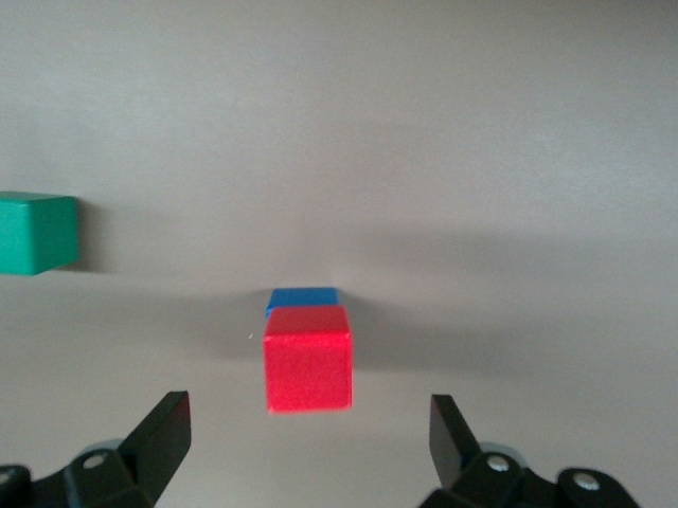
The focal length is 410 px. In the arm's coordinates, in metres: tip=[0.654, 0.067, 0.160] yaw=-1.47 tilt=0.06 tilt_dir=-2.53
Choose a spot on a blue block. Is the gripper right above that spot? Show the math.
Blue block: pixel (302, 297)
Spot straight below the gripper: (317, 340)
Gap right in the image ≈ -0.012 m
Gap up in the image ≈ 0.007 m
Image right, in the arm's axes = (cos(yaw), sin(yaw)) = (cos(-1.47), sin(-1.47)) = (0.101, -0.995)
Image up, in the arm's axes = (-sin(yaw), cos(yaw)) = (0.995, 0.101)
Move = gap right · image right + gap up · image up = -0.012 · (0.101, -0.995) + 0.007 · (0.995, 0.101) = (0.006, 0.013) m
New position = tip + move = (0.654, 0.067) + (0.006, 0.013) = (0.660, 0.080) m
Distance to move = √(0.006² + 0.013²) = 0.014 m
Lined up (within 0.02 m)? 0.014 < 0.02, so yes
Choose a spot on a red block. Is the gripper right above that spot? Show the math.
Red block: pixel (308, 359)
Spot straight below the gripper: (317, 340)
Gap right in the image ≈ -0.005 m
Gap up in the image ≈ -0.011 m
Image right, in the arm's axes = (cos(yaw), sin(yaw)) = (cos(-1.47), sin(-1.47)) = (0.101, -0.995)
Image up, in the arm's axes = (-sin(yaw), cos(yaw)) = (0.995, 0.101)
Move = gap right · image right + gap up · image up = -0.005 · (0.101, -0.995) + (-0.011) · (0.995, 0.101) = (-0.011, 0.004) m
New position = tip + move = (0.654, 0.067) + (-0.011, 0.004) = (0.643, 0.071) m
Distance to move = √((-0.011)² + 0.004²) = 0.012 m
Lined up (within 0.02 m)? 0.012 < 0.02, so yes
